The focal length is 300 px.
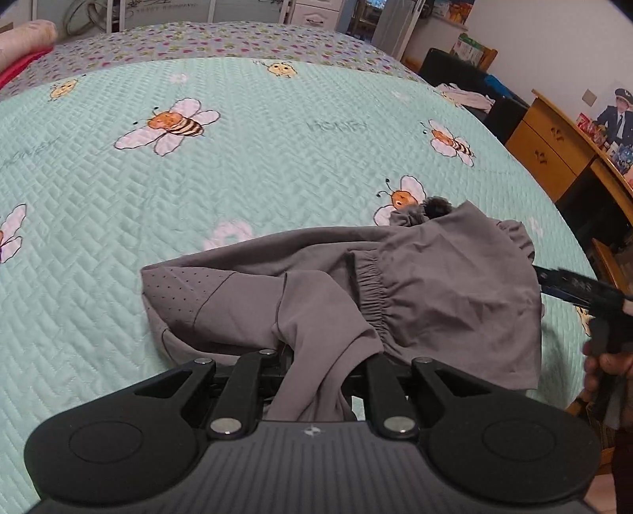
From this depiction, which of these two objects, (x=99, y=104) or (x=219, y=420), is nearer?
(x=219, y=420)

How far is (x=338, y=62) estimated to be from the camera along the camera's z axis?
0.787 metres

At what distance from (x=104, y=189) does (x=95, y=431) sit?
346 millimetres

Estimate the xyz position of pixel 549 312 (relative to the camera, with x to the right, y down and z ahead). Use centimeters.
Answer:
(37.2, 6.8, 34.7)

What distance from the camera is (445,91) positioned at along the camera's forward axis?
4.367 feet

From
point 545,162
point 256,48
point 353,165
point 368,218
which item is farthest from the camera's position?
point 545,162

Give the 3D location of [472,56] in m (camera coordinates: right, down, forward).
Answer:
(1.189, -1.587, 1.517)

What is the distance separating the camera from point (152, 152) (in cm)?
34.0

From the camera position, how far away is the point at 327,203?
352mm

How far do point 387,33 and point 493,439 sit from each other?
3.308m

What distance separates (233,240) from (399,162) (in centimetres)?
32.0

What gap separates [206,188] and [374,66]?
2.946 feet

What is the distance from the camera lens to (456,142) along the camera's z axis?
59.3 centimetres

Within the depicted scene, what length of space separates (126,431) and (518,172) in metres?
0.860

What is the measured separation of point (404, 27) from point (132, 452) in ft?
9.591

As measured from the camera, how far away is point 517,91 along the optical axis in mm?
1394

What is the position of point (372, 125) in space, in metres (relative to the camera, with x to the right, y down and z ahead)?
(0.117, -0.282, 0.521)

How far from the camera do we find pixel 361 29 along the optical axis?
3.261 m

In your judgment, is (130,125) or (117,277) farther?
(130,125)

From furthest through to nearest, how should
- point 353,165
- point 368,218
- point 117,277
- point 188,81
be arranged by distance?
point 188,81, point 353,165, point 368,218, point 117,277

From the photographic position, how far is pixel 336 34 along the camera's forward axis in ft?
3.612

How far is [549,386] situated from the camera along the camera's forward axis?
27.4 centimetres

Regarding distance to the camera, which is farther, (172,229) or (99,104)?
(99,104)
